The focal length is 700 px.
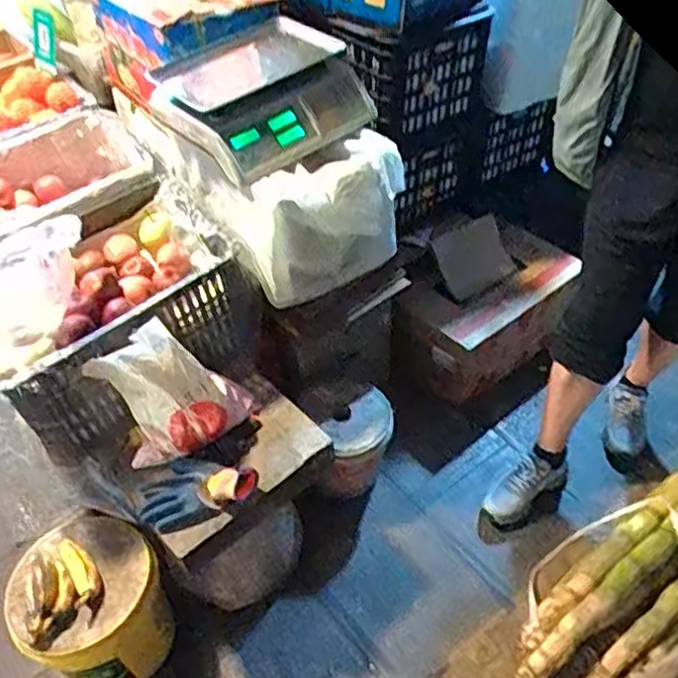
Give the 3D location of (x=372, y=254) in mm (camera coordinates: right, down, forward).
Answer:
(72, -180, 1492)

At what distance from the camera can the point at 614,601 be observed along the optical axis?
54.61 inches

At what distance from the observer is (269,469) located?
1.323 metres

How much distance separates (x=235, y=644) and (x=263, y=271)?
771 mm

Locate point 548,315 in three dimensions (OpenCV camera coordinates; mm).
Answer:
(552, -63, 1830)

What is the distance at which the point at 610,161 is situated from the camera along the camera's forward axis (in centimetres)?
134.7

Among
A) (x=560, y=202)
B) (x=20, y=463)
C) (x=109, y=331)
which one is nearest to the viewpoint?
(x=109, y=331)

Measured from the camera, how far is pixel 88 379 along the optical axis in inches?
50.62

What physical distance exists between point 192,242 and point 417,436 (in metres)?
0.777

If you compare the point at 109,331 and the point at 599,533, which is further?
the point at 599,533

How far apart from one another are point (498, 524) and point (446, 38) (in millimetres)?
1103

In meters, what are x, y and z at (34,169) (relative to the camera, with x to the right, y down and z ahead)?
(-0.672, -0.373, 1.537)

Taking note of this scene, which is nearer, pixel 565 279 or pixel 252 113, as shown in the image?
pixel 252 113

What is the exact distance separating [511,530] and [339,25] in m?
1.196

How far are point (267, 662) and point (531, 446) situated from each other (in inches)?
31.11

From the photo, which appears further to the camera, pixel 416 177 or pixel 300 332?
pixel 416 177

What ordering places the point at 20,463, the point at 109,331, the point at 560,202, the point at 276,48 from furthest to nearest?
the point at 560,202
the point at 20,463
the point at 276,48
the point at 109,331

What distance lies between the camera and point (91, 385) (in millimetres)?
1315

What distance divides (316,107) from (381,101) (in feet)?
0.782

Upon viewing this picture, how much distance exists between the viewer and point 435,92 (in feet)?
5.346

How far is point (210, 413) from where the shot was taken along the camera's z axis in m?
1.328

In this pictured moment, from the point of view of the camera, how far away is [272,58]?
146.0cm

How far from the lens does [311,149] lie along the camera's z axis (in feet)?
4.442
